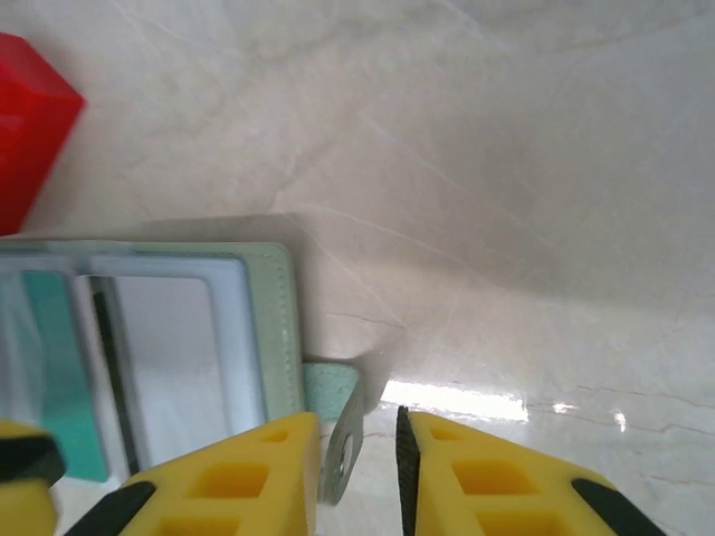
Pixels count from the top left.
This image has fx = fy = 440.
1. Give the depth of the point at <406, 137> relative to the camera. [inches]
About 4.7 inches.
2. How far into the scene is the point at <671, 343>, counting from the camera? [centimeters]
Looks like 11.5 centimeters.
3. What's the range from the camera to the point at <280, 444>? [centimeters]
I'd estimate 7.4 centimeters.
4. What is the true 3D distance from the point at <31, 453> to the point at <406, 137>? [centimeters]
Best guess: 14.5 centimeters.
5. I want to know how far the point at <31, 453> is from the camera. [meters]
It's 0.132 meters away.
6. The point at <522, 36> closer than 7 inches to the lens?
Yes
